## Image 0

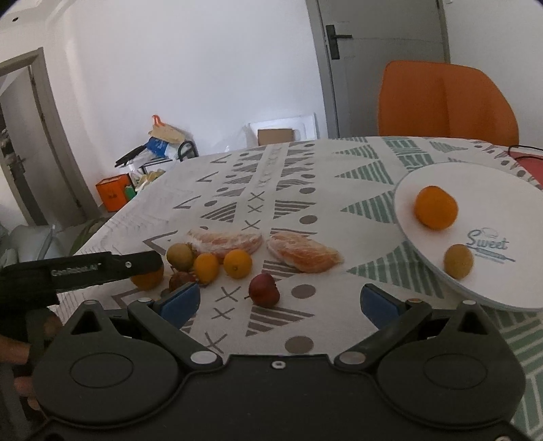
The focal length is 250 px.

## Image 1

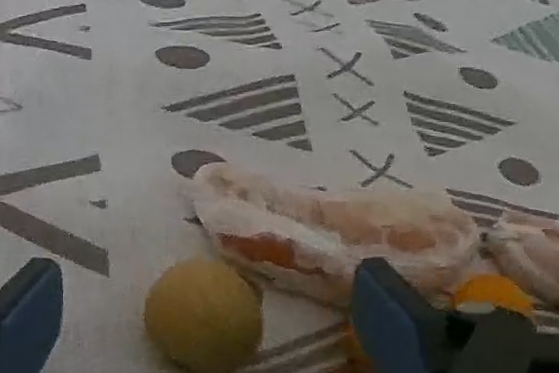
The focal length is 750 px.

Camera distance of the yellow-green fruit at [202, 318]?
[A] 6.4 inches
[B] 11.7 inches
[A] 6.4 inches
